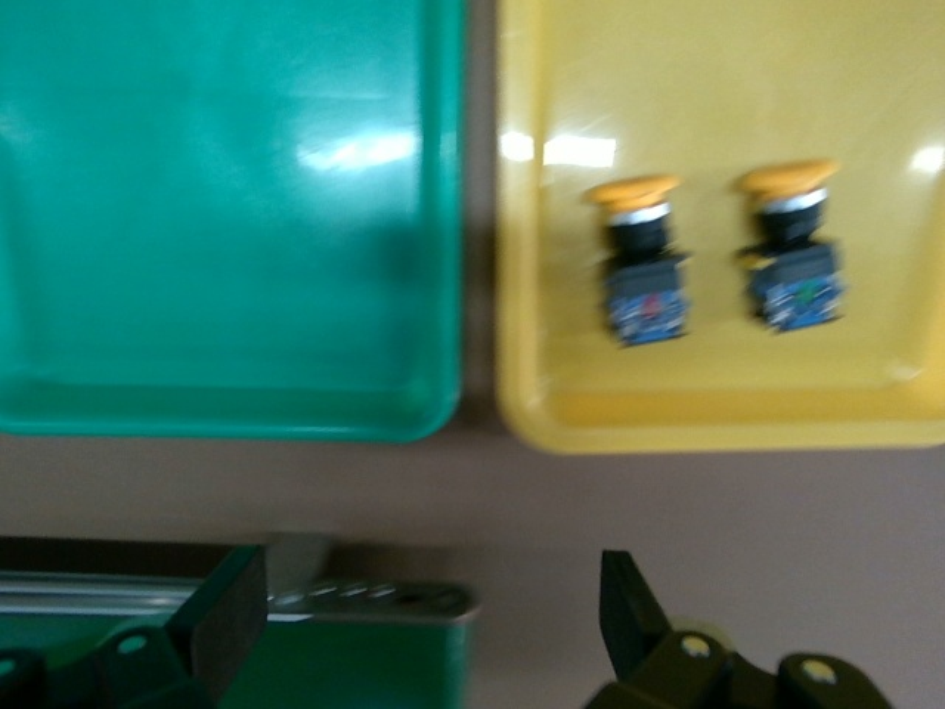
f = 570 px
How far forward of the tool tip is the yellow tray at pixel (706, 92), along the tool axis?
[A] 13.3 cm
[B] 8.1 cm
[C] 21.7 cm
[A]
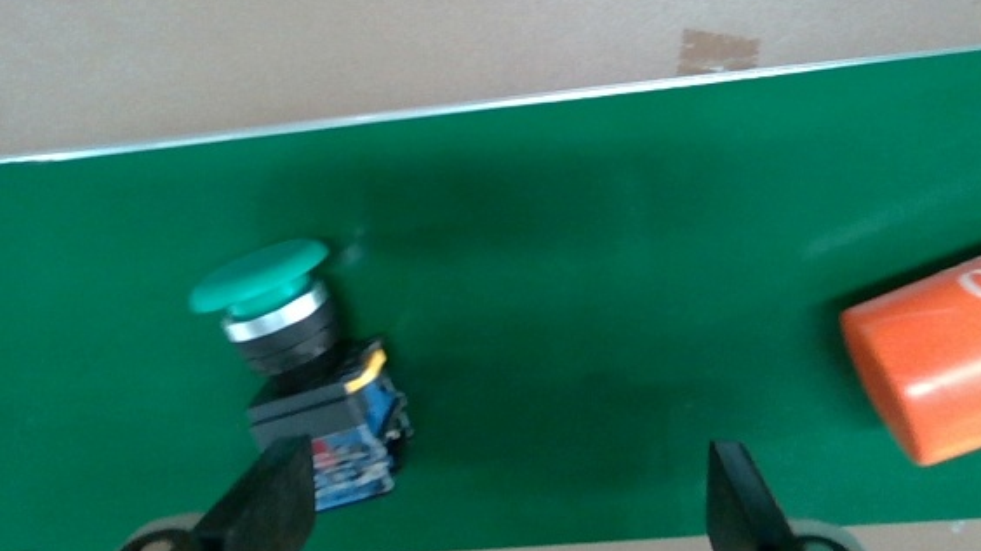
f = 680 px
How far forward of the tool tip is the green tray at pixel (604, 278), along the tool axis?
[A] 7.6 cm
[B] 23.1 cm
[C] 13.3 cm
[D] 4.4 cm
[D]
